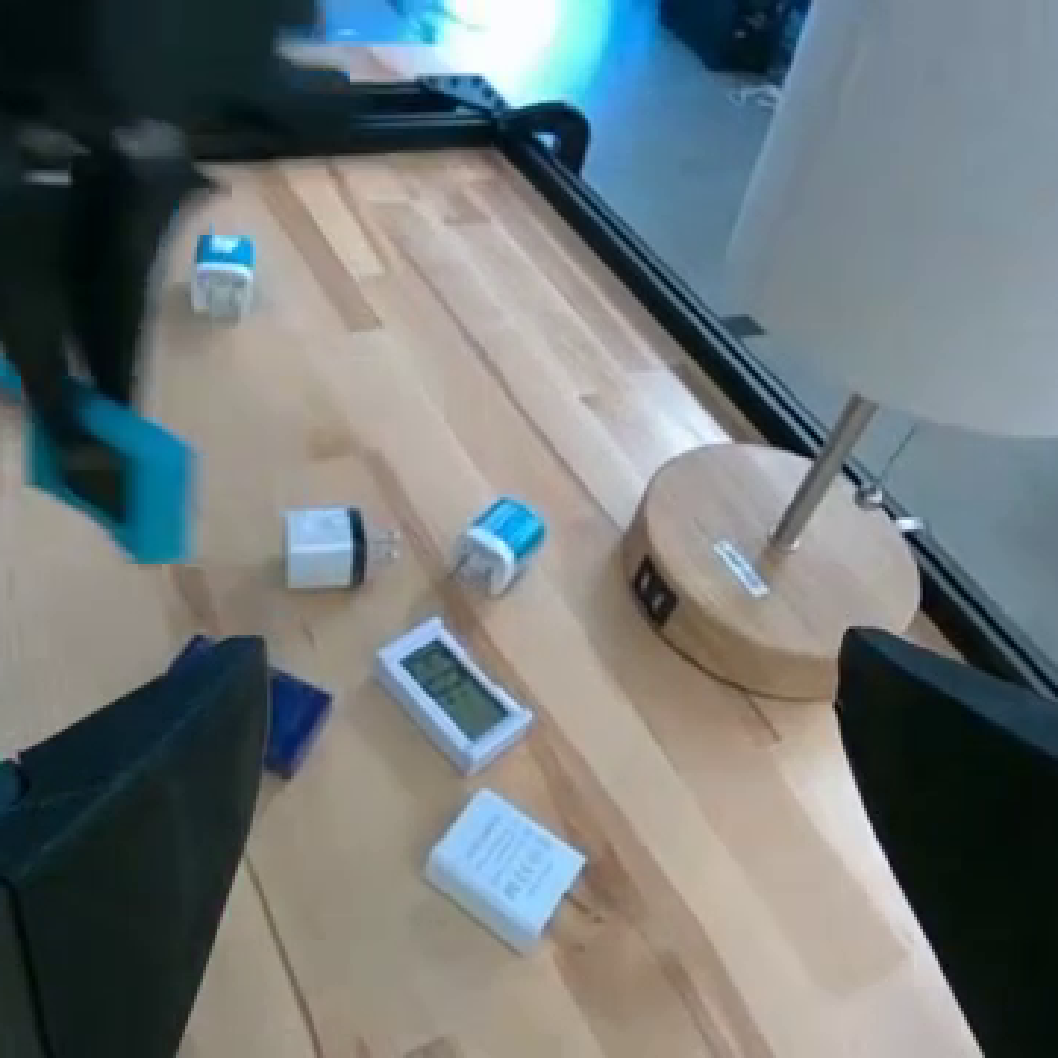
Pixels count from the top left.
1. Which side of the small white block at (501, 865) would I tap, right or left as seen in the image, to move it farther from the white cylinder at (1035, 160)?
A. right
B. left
A
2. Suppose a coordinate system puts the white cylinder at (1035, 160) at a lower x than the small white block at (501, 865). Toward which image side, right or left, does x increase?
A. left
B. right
A
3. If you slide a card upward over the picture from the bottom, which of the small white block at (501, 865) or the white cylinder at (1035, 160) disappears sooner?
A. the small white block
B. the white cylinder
A
